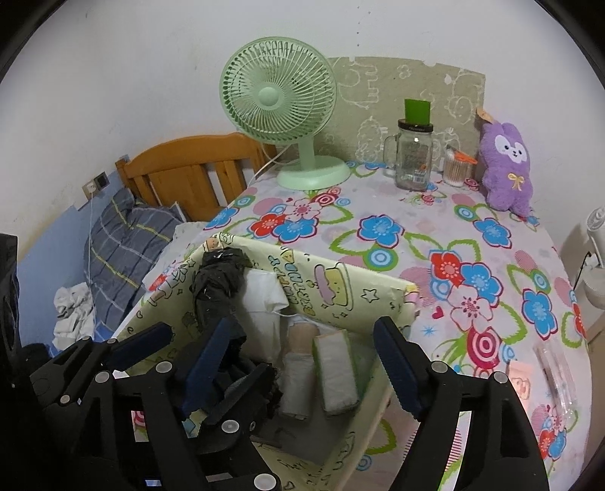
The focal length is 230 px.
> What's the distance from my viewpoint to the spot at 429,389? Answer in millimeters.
62 mm
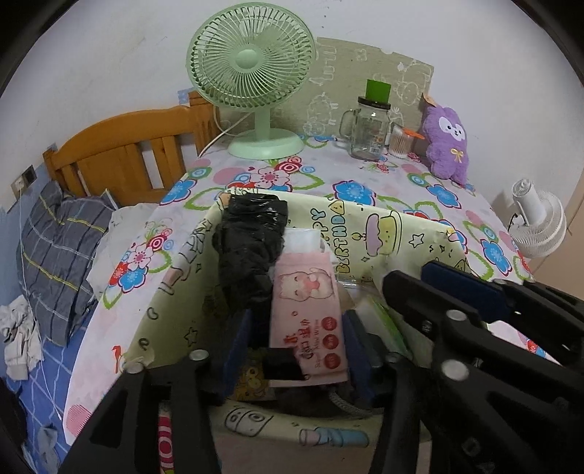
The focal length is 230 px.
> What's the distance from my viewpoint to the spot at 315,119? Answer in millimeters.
522 mm
